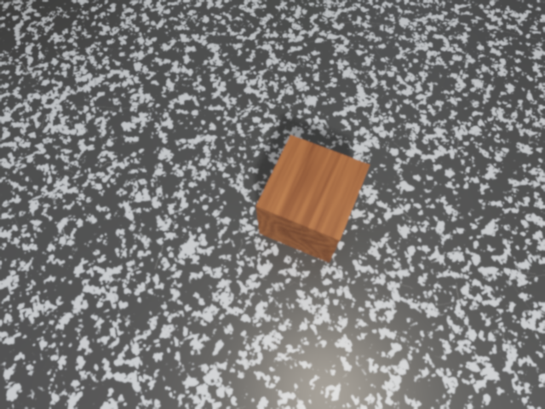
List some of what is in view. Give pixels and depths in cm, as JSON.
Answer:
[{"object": "block", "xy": [310, 198], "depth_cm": 22.3}]

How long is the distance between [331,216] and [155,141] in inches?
5.39

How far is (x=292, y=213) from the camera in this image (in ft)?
0.722

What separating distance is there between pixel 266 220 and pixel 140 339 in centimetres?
9.8

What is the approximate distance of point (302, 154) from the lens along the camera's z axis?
233 millimetres

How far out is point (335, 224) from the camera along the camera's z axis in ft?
0.714

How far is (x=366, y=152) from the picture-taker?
284 mm

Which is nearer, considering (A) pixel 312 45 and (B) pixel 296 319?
(B) pixel 296 319

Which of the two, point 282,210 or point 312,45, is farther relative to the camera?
point 312,45

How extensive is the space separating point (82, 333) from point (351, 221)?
169 mm

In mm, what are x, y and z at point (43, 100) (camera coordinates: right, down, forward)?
(-159, -73, 302)

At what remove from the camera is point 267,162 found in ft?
0.926

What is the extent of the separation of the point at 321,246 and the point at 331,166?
0.044 meters

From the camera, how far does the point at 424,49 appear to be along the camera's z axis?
315 millimetres

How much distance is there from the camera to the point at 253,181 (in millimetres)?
277

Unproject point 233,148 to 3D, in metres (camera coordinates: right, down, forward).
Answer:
(-0.026, -0.037, 0.286)

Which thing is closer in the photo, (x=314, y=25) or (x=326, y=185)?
(x=326, y=185)

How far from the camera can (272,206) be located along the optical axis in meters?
0.222
